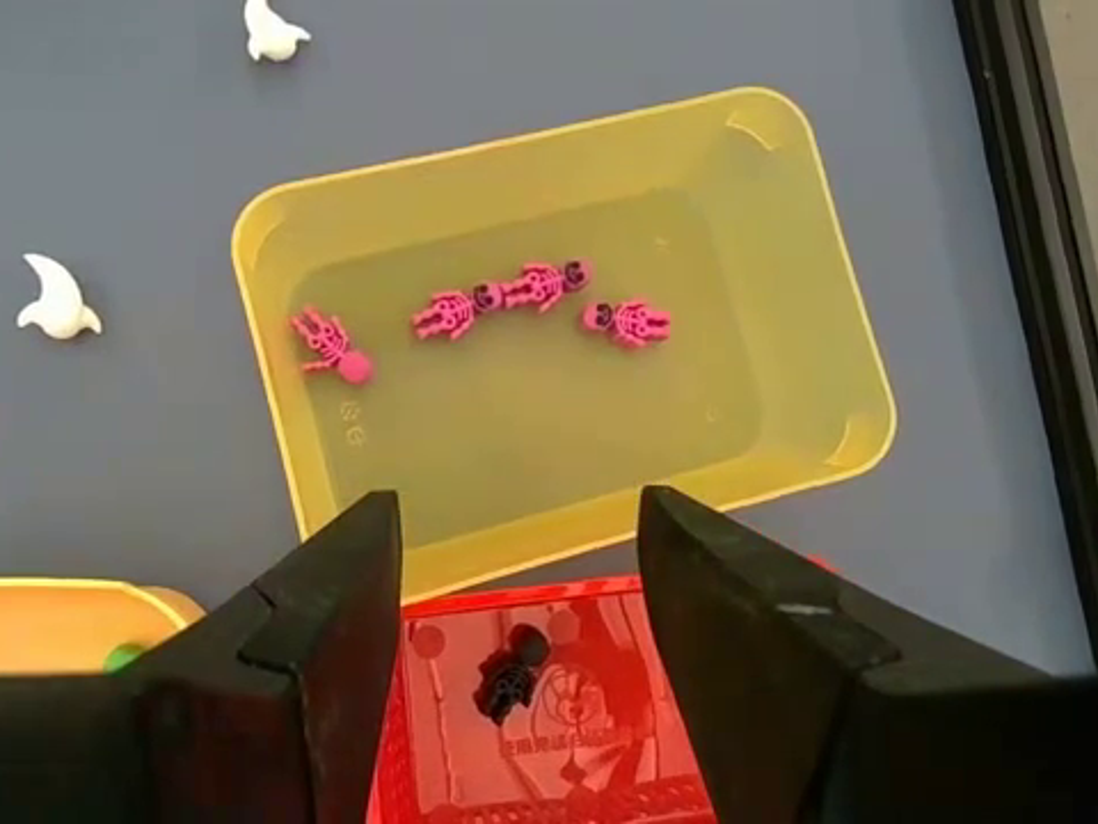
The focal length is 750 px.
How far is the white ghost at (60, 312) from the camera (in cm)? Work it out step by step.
Physical span ≈ 2.5 cm
Edges: (58, 337), (65, 268)
Apparent span = √((65 - 58)² + (337 - 268)²) = 69 px
Depth = focal length × physical span / apparent span = 750 × 2.5 / 69 = 27.2 cm
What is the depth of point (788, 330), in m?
0.27
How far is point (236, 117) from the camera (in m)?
0.28
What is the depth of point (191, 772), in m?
0.04
